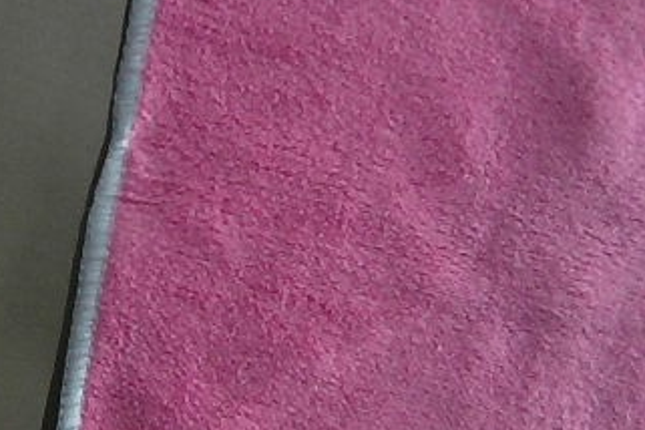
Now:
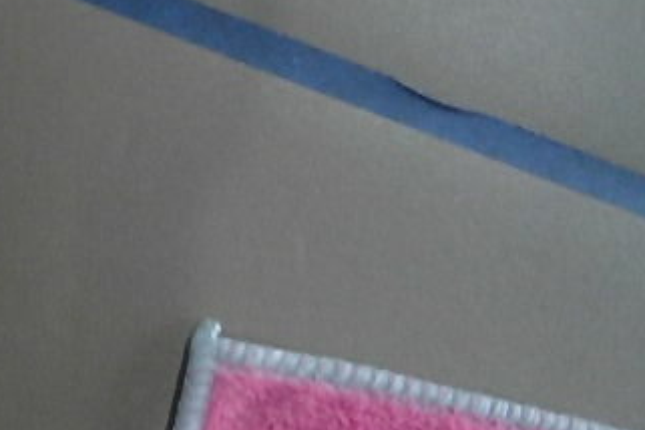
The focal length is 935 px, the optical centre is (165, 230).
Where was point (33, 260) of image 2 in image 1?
out of view
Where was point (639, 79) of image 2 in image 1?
out of view
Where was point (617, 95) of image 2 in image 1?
out of view
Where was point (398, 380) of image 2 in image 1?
out of view
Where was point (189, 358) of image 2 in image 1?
out of view
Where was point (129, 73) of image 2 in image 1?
out of view
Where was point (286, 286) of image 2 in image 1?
out of view
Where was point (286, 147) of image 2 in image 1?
out of view
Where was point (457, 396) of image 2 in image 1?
out of view
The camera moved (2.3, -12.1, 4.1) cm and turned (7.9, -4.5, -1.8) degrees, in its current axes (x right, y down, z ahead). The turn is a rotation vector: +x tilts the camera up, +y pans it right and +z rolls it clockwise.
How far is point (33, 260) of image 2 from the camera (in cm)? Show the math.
In image 1: out of view, so can't triangulate
Estimated depth ≈ 20.5 cm
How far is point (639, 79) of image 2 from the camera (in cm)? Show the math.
In image 1: out of view, so can't triangulate
Estimated depth ≈ 23.7 cm
